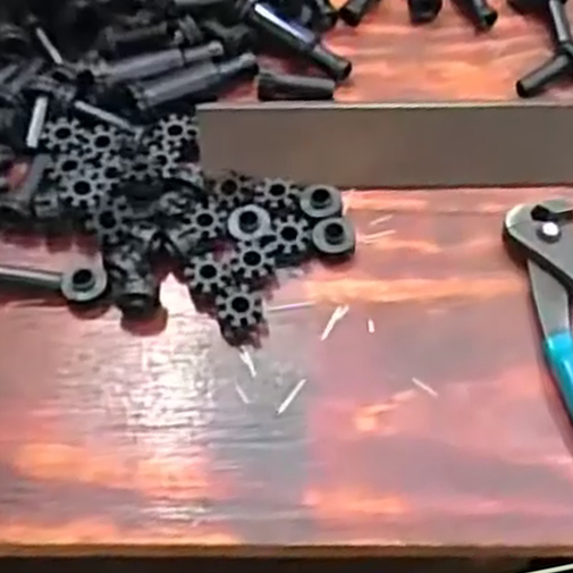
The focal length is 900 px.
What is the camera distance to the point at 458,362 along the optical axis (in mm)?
374

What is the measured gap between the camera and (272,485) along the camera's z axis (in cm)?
34.6

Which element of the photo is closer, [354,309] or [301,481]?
[301,481]

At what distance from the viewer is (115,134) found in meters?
0.429

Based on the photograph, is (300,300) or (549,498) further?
(300,300)

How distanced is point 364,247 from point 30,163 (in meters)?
0.157

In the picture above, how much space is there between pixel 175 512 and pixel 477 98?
0.252 meters

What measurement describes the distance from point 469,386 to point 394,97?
0.535ft

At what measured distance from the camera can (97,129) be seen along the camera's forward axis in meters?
0.430

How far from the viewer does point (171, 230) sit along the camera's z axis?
0.391 m

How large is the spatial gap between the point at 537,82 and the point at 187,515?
26.9cm

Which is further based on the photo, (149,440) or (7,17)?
(7,17)

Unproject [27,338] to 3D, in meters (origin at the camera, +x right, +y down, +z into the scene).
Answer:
(-0.106, 0.021, 0.388)

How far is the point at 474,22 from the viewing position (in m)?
0.474

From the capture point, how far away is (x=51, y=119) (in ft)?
1.422

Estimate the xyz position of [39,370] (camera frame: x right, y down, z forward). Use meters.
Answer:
(-0.100, 0.034, 0.380)

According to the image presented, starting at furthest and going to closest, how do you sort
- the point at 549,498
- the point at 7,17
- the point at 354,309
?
1. the point at 7,17
2. the point at 354,309
3. the point at 549,498

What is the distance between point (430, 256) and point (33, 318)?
17.2 cm

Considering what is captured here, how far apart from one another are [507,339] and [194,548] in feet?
0.497

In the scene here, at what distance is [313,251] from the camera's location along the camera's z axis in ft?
1.312

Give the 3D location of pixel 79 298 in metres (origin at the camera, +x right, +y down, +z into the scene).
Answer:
(-0.084, 0.005, 0.383)

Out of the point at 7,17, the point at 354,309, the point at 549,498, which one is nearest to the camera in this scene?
the point at 549,498

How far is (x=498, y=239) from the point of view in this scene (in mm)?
398
